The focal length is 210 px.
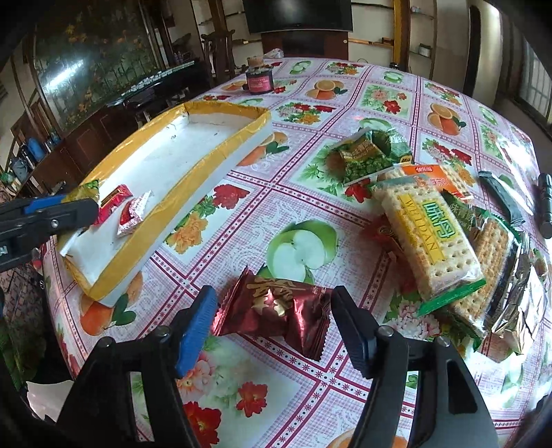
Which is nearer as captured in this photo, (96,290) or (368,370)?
(368,370)

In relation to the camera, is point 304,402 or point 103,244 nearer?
point 304,402

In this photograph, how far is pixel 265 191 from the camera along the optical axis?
0.200 m

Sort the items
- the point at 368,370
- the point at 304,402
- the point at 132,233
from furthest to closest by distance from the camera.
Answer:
the point at 132,233 > the point at 304,402 > the point at 368,370

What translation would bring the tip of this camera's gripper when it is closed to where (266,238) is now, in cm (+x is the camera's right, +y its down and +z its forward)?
(-0.7, -3.2, 3.9)

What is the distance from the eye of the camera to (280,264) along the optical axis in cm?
15.4

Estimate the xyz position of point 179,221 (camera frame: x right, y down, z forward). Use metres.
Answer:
(-0.088, -0.011, 0.185)

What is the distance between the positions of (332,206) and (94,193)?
19.8cm

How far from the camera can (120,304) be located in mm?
143

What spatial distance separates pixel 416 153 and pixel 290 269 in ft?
0.735

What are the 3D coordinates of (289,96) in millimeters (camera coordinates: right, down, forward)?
(32, -271, 360)

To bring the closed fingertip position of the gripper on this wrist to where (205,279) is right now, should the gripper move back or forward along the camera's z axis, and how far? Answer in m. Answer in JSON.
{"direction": "forward", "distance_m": 0.023}

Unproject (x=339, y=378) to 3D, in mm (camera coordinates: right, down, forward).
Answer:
(40, 87, 102)

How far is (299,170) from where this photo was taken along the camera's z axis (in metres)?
0.212

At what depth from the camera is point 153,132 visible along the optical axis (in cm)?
27.7

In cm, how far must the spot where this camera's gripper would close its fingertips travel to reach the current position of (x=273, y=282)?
1.4

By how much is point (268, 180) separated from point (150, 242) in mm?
127

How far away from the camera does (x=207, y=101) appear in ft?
0.931

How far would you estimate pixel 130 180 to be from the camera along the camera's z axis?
0.829 feet

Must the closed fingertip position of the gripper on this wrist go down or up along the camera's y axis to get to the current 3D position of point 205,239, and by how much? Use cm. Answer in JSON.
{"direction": "up", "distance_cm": 3.1}

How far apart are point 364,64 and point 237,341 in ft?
1.972

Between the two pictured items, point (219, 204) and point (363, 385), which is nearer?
point (363, 385)

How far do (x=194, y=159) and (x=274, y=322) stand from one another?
0.231 meters

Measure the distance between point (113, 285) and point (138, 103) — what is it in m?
1.664

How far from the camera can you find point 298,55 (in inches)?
70.80

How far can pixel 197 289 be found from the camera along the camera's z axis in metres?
0.148

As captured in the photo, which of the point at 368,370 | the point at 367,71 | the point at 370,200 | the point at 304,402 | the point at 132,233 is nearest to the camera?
the point at 368,370
